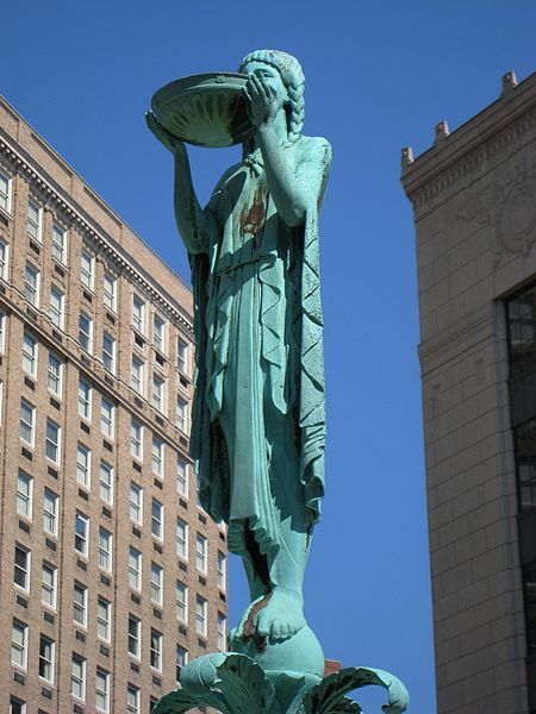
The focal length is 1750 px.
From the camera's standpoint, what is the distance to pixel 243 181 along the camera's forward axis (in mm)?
10297

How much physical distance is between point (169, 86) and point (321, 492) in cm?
255

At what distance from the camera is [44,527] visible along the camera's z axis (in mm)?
72250

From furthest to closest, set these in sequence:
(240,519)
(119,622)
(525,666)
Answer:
(119,622) > (525,666) > (240,519)

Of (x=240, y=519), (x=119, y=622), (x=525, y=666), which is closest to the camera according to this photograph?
(x=240, y=519)

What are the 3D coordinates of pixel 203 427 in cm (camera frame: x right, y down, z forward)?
(-37, 40, 990)

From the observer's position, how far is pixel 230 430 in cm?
967

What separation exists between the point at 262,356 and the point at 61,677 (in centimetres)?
6261

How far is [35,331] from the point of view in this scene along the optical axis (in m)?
75.4

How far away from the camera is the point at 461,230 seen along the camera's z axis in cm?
5759

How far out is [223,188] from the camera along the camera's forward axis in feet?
34.1

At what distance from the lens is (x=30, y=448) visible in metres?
72.6

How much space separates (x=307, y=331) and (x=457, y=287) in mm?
47791

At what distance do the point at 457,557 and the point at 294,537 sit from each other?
45256 mm

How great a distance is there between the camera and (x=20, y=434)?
72.4 meters

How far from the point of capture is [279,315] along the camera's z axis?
9797 mm

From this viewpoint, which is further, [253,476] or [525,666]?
[525,666]

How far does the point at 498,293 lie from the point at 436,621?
34.2 ft

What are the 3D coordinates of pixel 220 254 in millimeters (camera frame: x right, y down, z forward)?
(-274, -600, 10172)

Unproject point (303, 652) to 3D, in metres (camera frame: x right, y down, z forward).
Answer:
(0.18, 1.52, 8.95)

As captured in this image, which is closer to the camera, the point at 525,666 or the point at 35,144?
the point at 525,666

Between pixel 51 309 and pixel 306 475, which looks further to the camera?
pixel 51 309

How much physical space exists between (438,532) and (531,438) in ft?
15.7
